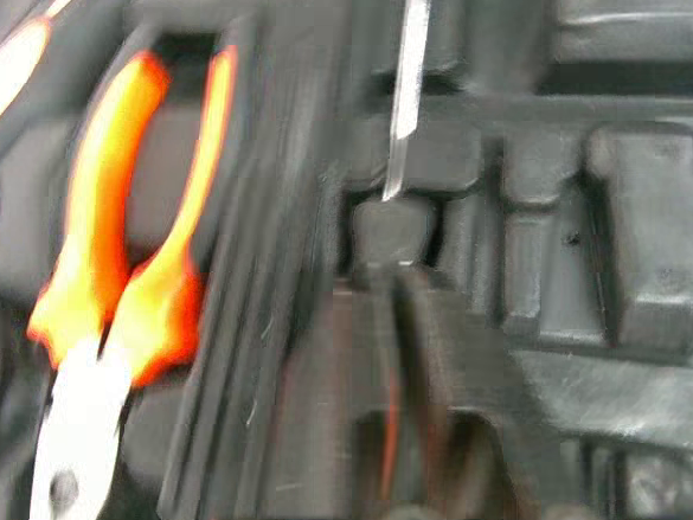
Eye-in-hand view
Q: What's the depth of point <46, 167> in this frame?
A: Roughly 13.1 centimetres from the viewpoint.
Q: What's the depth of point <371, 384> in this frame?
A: Roughly 6.5 centimetres from the viewpoint.
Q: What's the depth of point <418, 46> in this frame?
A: Roughly 12.7 centimetres from the viewpoint.
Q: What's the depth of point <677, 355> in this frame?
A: Roughly 9.7 centimetres from the viewpoint.
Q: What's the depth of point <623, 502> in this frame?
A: Roughly 8.8 centimetres from the viewpoint.
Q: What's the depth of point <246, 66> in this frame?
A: Roughly 12.6 centimetres from the viewpoint.
